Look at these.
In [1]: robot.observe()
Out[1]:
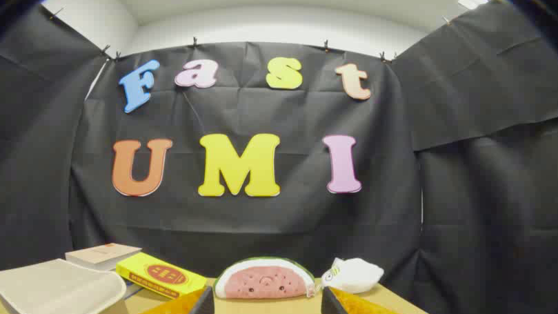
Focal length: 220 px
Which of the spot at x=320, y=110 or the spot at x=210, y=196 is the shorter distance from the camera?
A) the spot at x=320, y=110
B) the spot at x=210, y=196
B) the spot at x=210, y=196

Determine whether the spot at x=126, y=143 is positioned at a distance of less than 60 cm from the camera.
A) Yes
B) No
B) No

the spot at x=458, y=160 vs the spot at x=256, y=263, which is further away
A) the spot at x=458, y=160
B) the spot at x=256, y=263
A) the spot at x=458, y=160

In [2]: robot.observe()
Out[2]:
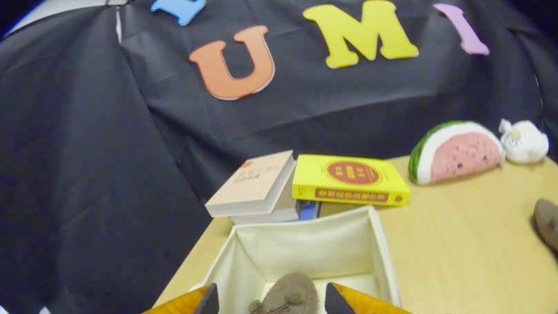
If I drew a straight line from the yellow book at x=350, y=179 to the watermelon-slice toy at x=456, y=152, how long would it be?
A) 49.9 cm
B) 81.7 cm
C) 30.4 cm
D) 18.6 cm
C) 30.4 cm

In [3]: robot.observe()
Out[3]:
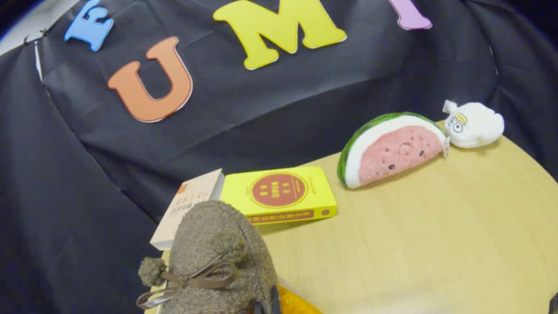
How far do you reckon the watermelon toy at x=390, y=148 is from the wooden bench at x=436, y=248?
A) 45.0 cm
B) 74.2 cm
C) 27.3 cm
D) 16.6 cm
C) 27.3 cm

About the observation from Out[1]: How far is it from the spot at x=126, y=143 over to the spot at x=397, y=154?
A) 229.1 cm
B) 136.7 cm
B) 136.7 cm

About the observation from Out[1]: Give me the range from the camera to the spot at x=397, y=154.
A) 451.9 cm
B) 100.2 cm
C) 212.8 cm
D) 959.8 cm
B) 100.2 cm

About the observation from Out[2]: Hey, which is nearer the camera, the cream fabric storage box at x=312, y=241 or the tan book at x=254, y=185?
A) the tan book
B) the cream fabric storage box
B) the cream fabric storage box

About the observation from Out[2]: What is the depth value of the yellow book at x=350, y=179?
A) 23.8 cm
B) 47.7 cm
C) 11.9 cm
B) 47.7 cm

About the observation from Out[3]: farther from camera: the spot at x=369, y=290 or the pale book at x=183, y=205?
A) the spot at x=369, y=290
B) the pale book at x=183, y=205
B) the pale book at x=183, y=205

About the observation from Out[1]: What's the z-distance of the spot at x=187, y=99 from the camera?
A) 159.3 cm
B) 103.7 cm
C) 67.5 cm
B) 103.7 cm

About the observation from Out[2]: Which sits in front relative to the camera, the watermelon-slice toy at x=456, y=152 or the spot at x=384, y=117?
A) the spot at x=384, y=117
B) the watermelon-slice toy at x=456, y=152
B) the watermelon-slice toy at x=456, y=152

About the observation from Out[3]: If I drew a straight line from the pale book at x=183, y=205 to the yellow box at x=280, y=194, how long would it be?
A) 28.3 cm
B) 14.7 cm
A) 28.3 cm

